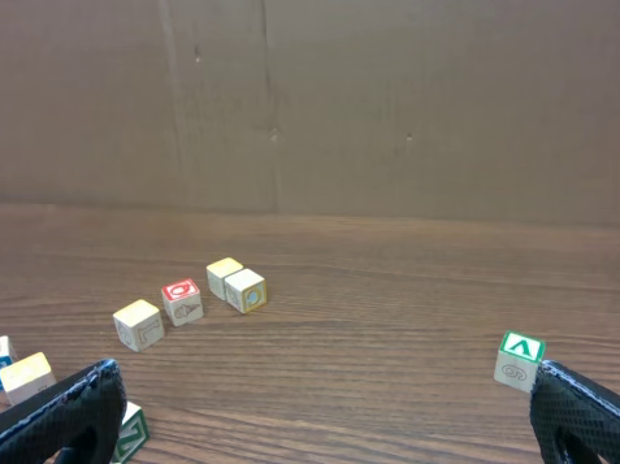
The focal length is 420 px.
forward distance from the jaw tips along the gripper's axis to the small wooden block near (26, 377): 0.16 meters
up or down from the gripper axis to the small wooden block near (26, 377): down
